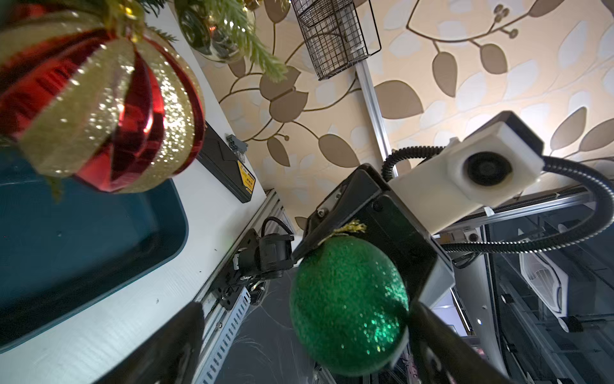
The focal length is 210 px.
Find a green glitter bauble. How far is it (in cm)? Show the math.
Pixel: (348, 298)
Edge pixels: (292, 287), (403, 324)
Size in the image = sqrt((403 - 292)^2 + (324 - 287)^2) = 117 px
Physical size ≈ 4.9 cm
Depth = focal length * physical size / size in the image = 210 * 4.9 / 117 = 8.8 cm
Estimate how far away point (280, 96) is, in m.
0.65
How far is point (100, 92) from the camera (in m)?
0.07
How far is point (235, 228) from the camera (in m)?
0.55
